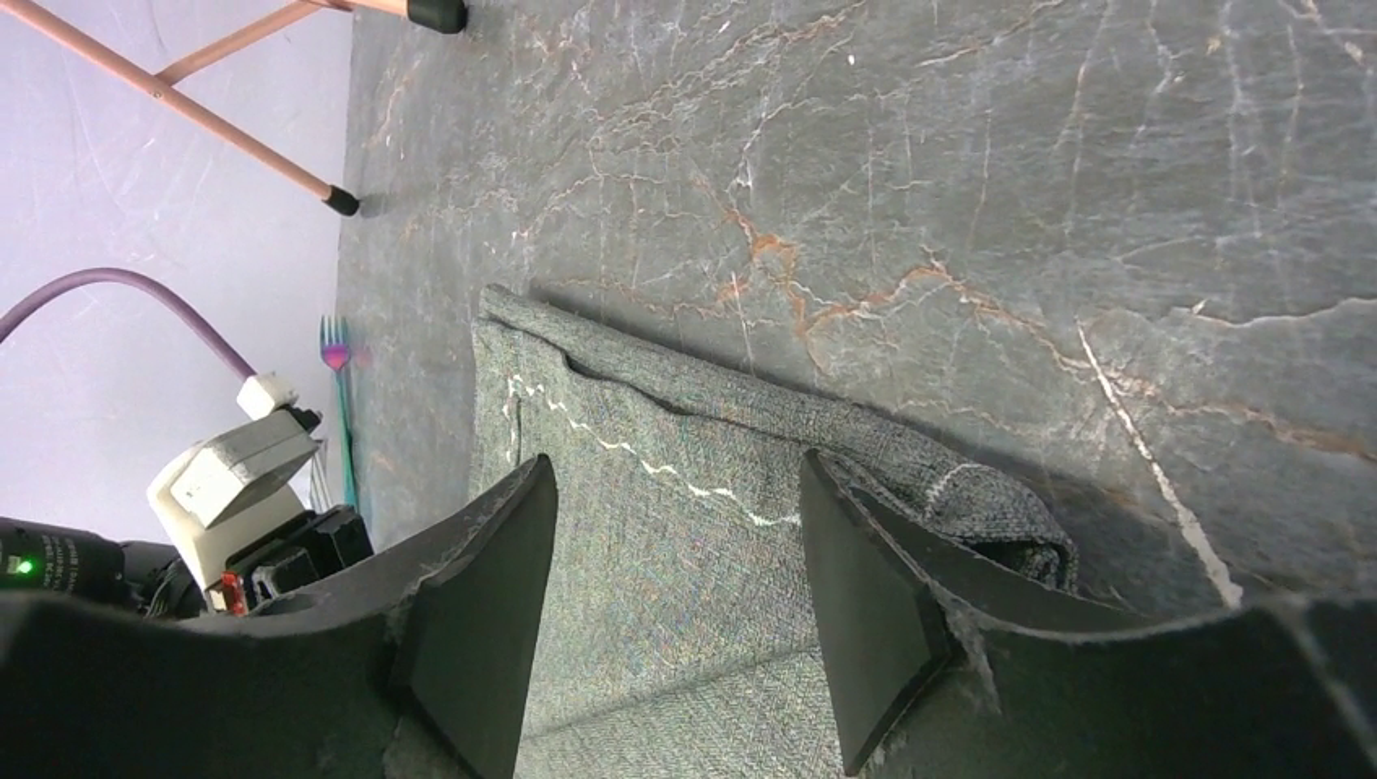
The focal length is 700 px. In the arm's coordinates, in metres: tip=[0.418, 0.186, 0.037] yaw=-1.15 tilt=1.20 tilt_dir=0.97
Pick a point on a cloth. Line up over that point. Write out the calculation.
Cloth: at (676, 674)
Spot straight below the gripper: (772, 465)
Error right in the picture ≈ -0.043 m
Error up in the picture ≈ -0.063 m
Picture right, in the arm's axes = (cos(yaw), sin(yaw)) = (cos(-1.15), sin(-1.15)) = (0.408, -0.913)
Picture up, in the arm's axes = (-sin(yaw), cos(yaw)) = (0.913, 0.408)
Move = error right × picture right + error up × picture up = -0.043 × (0.408, -0.913) + (-0.063) × (0.913, 0.408) = (-0.075, 0.014) m
Goal = tip + move = (0.418, 0.186) + (-0.075, 0.014) = (0.343, 0.200) m
Length of the move = √((-0.075)² + 0.014²) = 0.076 m
Lined up already (within 0.02 m)? 0.076 ≥ 0.02, so no
